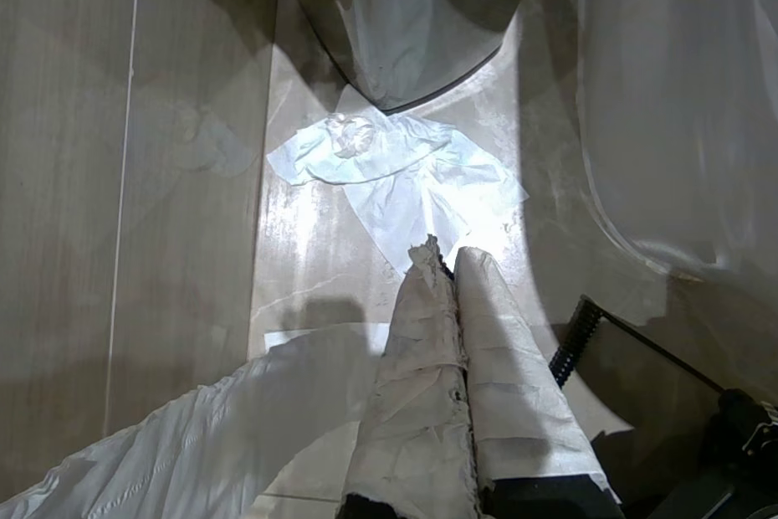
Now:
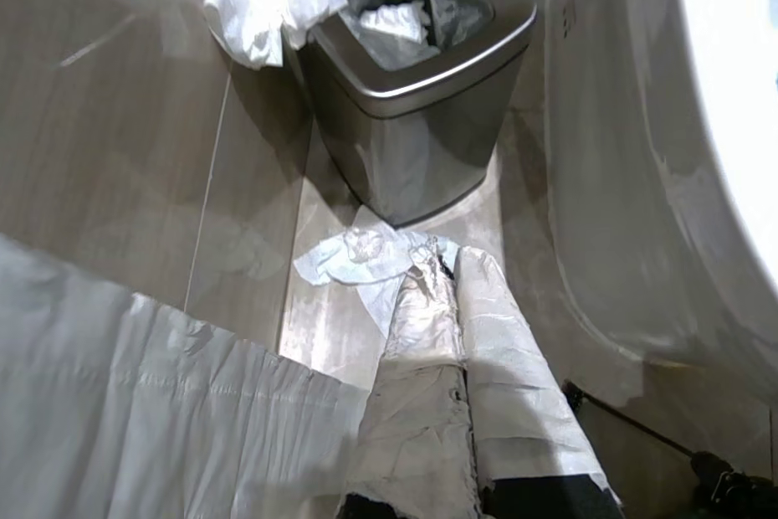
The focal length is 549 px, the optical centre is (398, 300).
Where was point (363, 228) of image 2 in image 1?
[349, 115]
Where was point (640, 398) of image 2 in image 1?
[662, 318]
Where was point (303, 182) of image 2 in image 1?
[272, 51]
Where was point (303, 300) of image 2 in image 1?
[280, 203]
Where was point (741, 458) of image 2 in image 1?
[766, 381]
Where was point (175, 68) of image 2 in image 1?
out of view
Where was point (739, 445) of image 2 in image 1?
[764, 367]
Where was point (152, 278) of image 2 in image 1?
[54, 233]
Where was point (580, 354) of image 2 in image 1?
[600, 267]
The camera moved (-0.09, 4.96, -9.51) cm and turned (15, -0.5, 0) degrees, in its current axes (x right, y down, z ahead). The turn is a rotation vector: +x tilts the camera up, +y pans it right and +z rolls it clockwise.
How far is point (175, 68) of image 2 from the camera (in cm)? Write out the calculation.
In image 1: out of view, so can't triangulate
Estimated depth ≈ 35.2 cm
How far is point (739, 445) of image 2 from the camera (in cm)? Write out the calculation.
In image 1: (764, 367)
Lens distortion: small
With the camera's turn undone = (764, 367) rotated by (-15, 0.5, 0) degrees = (797, 522)
Disparity in y = 522 - 445 = 77 px
Pixels from centre = 522 - 300 = 222 px
Depth = (focal length * move down - pixels from centre * move ahead) / disparity = (549 * 4.96 - 222 * (-9.51)) / 77 = (2723.04 - (-2111.22)) / 77 = 4834.26 / 77 = 62.8 cm
